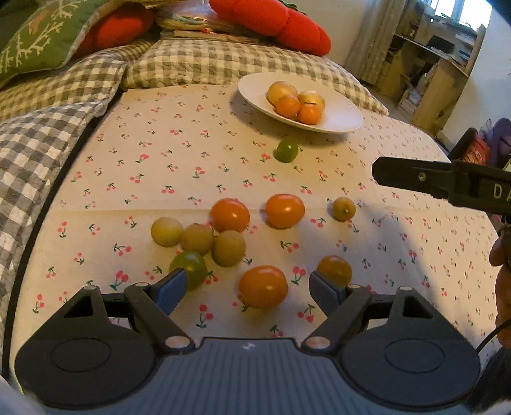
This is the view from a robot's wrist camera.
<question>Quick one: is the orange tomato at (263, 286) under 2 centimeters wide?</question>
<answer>No.</answer>
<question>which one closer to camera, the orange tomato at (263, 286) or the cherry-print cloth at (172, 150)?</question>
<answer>The orange tomato is in front.</answer>
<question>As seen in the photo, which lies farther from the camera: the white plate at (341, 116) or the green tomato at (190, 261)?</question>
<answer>The more distant is the white plate.</answer>
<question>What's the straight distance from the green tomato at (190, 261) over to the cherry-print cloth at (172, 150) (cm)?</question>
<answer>It comes to 16.7 centimeters.</answer>
